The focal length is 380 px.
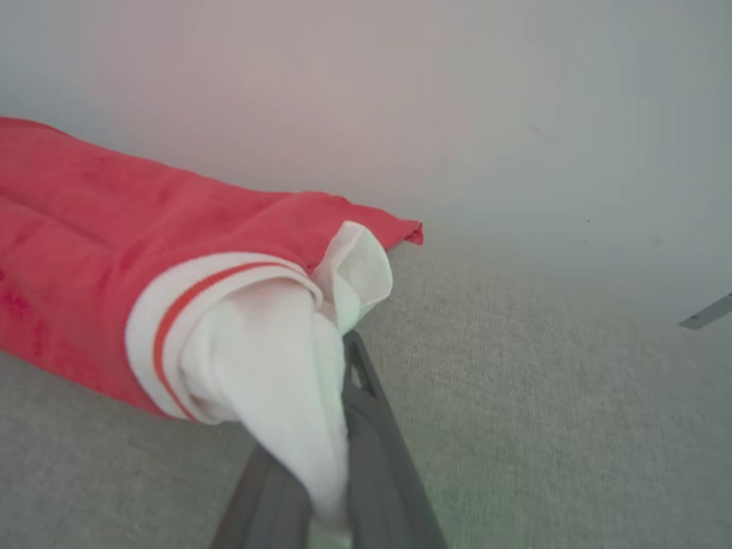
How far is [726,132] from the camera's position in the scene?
31.3 cm

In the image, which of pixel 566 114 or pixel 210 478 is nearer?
pixel 210 478

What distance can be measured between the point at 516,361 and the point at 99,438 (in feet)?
0.668

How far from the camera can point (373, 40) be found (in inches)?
11.40

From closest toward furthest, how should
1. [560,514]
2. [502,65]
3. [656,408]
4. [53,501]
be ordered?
[53,501]
[560,514]
[656,408]
[502,65]

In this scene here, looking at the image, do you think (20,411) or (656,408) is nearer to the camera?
(20,411)

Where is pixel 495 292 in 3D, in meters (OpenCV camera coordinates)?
(0.080, 0.011, 0.245)

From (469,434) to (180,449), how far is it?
128 mm

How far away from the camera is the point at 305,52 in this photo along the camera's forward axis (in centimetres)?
30.2

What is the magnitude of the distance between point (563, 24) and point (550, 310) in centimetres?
19.6

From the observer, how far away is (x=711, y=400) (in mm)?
236

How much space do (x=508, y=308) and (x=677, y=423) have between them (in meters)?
0.106

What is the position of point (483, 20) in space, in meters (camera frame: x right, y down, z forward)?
(0.082, -0.178, 0.270)

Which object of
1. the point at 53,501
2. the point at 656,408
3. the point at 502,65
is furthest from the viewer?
the point at 502,65

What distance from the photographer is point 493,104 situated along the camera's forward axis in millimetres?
322

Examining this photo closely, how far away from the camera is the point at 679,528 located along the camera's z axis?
0.182 m

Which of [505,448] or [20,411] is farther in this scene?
[505,448]

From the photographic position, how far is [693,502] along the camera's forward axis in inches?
7.58

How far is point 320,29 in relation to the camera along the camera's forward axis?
0.936 feet

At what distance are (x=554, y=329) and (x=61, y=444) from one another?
0.256 meters

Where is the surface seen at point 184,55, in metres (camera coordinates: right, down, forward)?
(-0.160, -0.195, 0.316)

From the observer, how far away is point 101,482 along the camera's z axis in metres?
0.132

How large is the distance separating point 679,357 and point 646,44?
8.37 inches
